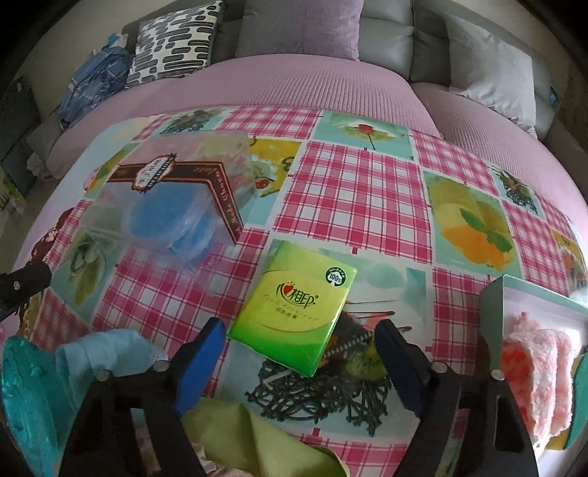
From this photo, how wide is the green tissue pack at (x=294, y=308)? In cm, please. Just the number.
4.6
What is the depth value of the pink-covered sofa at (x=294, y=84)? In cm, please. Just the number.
32.9
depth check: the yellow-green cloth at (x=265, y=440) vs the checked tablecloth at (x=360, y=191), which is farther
checked tablecloth
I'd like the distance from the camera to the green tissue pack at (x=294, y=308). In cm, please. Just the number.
11.0
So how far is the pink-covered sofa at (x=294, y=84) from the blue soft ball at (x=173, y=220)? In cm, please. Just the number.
38.2
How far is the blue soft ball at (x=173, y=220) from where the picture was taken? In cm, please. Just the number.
10.6
